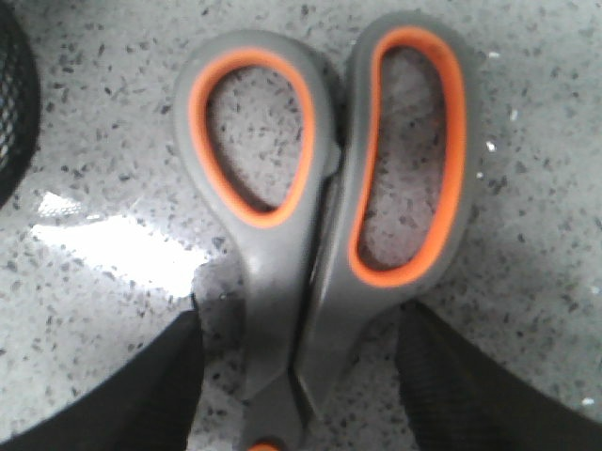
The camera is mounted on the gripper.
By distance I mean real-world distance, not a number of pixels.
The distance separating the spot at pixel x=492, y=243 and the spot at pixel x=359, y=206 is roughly 39 mm.
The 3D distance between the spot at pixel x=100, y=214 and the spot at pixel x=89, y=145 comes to 18 mm.
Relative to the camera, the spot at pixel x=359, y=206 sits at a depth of 112 mm.
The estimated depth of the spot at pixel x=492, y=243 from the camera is 123 mm.
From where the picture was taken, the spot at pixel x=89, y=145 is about 119 mm away.
